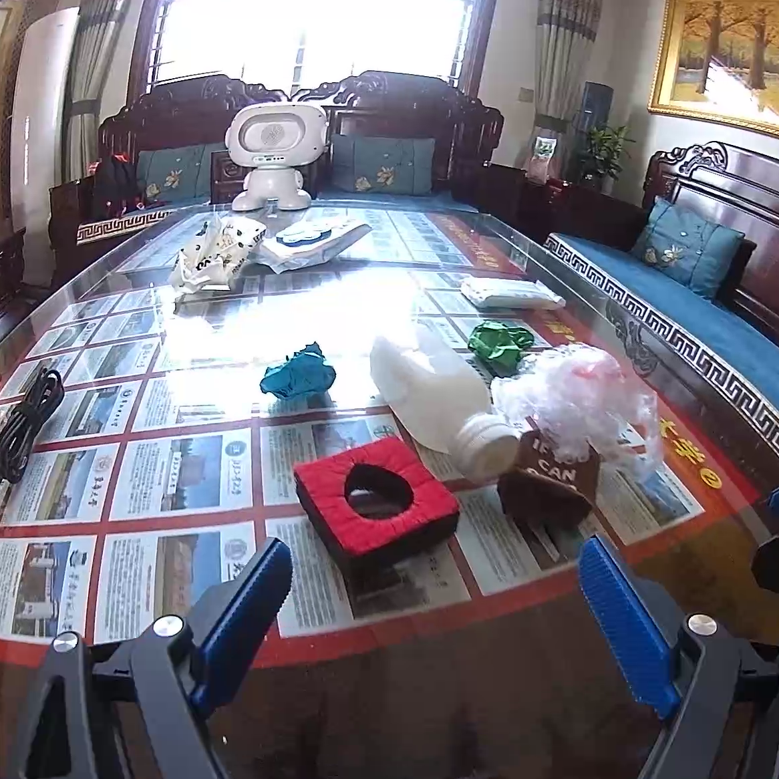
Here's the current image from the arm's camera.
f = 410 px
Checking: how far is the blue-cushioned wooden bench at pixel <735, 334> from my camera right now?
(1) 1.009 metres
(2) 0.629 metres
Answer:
1
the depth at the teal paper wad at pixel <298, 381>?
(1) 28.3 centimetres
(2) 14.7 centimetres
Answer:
1
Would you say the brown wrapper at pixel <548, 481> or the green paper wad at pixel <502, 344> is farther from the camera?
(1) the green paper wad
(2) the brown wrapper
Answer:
1
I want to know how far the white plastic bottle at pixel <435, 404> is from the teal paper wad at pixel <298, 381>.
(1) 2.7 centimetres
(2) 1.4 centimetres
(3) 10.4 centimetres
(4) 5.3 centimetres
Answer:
3
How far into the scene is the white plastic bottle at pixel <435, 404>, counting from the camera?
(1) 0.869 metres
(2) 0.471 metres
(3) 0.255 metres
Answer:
3
